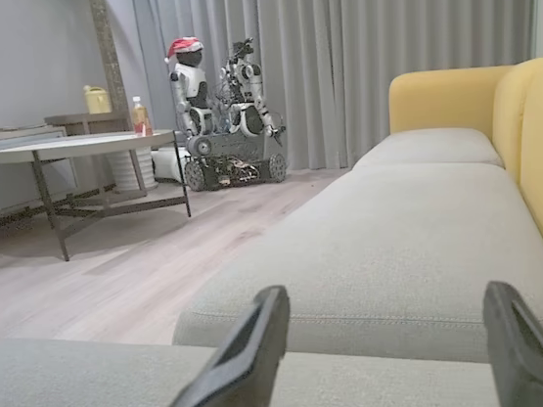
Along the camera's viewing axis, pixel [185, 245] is 224 centimeters out.
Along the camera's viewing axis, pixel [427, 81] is 275 centimeters out.
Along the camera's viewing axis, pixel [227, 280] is 74 centimeters out.
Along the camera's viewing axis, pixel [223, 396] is 8 centimeters out.
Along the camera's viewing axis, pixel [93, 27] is 374 centimeters out.
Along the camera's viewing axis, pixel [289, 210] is 263 centimeters out.
